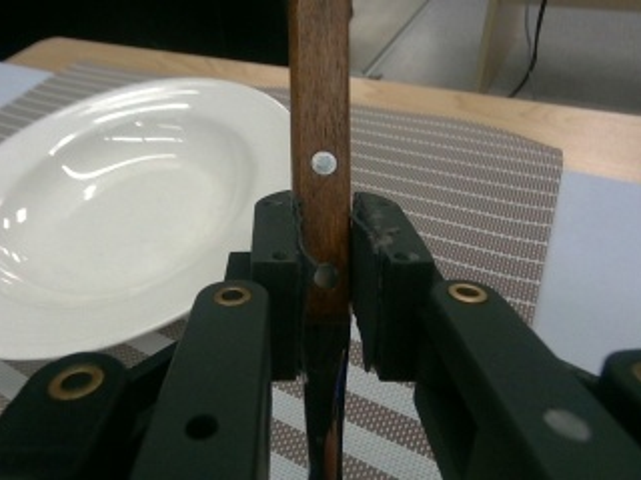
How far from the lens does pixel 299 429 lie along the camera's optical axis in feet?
0.565

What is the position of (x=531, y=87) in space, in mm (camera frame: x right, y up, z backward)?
(762, 556, -1623)

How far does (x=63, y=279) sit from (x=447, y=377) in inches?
8.62

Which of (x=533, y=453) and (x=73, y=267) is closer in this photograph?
(x=533, y=453)

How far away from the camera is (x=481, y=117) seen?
12.93 inches

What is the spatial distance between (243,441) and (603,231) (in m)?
0.235

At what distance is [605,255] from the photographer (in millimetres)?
216

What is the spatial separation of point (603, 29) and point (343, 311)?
7.437 feet

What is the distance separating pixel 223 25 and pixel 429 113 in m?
1.138

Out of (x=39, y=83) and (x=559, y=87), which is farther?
(x=559, y=87)

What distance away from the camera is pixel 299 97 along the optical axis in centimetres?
9.7

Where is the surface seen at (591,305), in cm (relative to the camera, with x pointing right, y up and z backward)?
(11.9, -2.9, -19.9)

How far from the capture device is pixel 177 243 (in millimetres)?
237

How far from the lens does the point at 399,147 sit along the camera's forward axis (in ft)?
0.943

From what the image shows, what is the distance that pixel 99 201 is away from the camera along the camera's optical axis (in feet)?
0.874

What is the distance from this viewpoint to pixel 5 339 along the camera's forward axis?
0.559 feet

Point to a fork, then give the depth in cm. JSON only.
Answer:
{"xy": [321, 151], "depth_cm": 9.5}

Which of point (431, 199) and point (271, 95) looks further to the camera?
point (271, 95)
